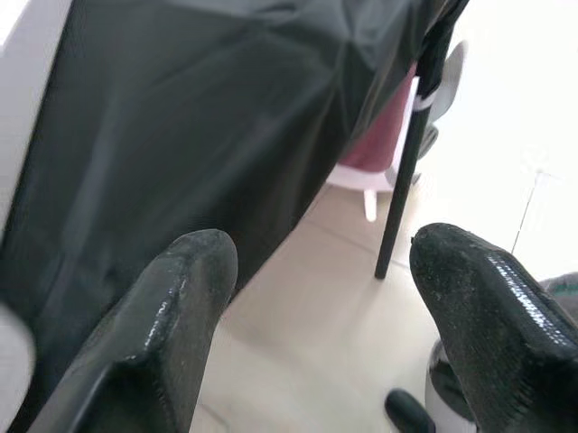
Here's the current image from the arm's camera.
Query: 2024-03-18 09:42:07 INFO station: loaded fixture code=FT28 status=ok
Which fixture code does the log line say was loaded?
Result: The log line gives the fixture code as FT28.
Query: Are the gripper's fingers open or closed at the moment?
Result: Open
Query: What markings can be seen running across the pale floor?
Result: Thin, darker straight lines run across it, like the joints between tiles.
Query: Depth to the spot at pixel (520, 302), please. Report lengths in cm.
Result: 6.2 centimeters
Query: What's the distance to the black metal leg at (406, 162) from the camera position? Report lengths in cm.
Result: 65.1 centimeters
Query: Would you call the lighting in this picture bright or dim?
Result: Bright
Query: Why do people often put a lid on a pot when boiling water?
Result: A lid keeps the heat in, so the water boils sooner.
